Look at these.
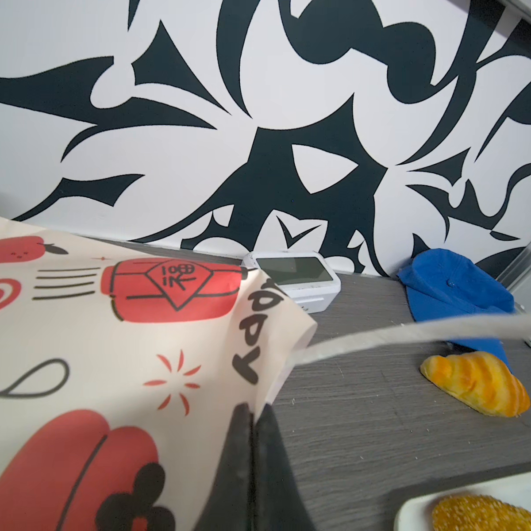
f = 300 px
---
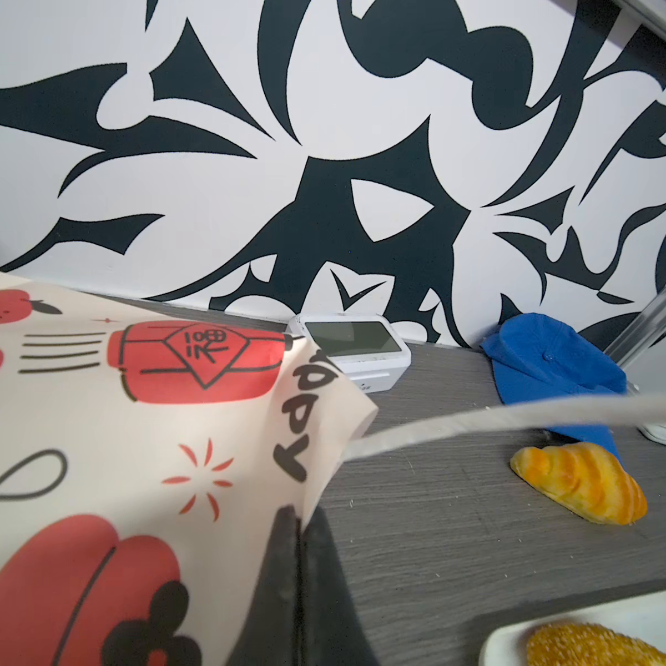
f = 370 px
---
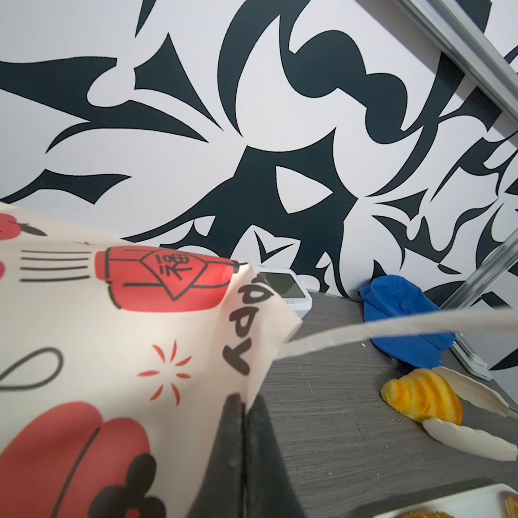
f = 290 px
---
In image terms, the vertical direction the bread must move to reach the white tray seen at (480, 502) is down.
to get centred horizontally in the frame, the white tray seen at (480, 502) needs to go left.
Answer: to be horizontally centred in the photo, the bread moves left.
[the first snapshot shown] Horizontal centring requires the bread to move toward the left.
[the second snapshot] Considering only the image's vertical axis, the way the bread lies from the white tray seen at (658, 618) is up.
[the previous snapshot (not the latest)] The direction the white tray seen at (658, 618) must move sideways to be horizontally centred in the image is left.
